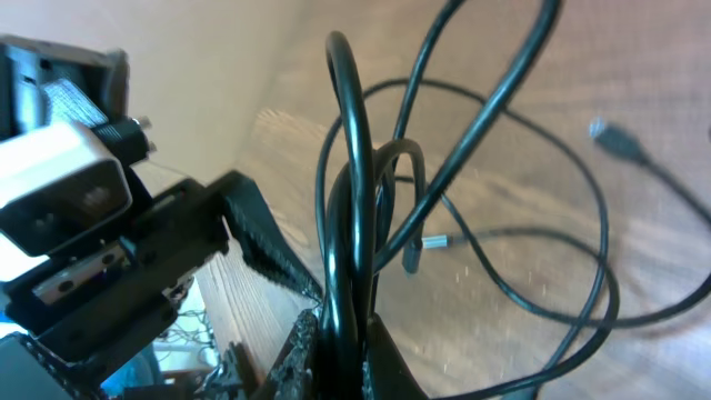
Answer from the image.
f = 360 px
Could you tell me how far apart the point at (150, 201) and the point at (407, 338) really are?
24.4 cm
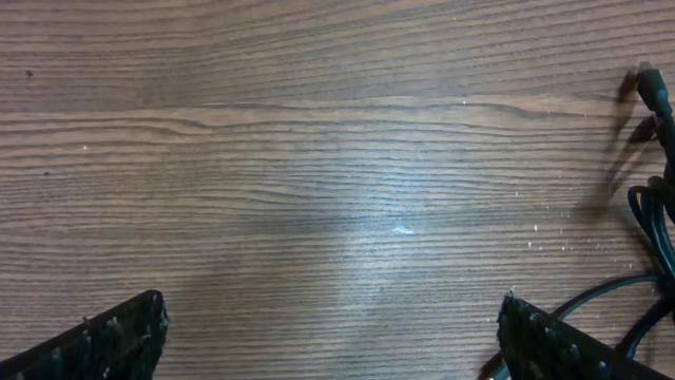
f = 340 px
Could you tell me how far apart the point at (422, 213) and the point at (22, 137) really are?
24.2 cm
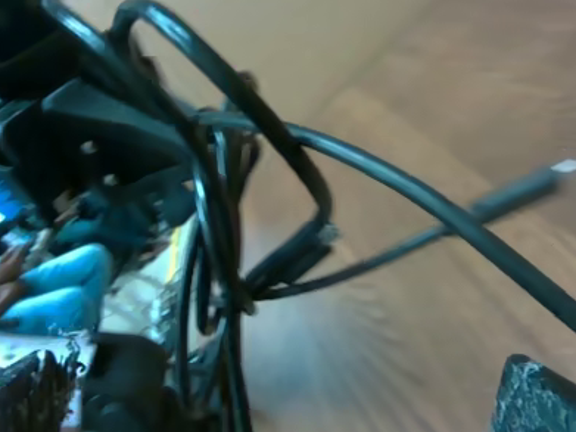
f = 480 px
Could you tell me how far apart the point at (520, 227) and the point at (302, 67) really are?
58.7 cm
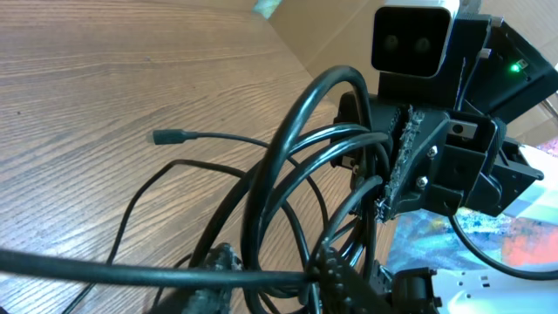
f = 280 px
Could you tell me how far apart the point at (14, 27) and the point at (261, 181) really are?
51.4 cm
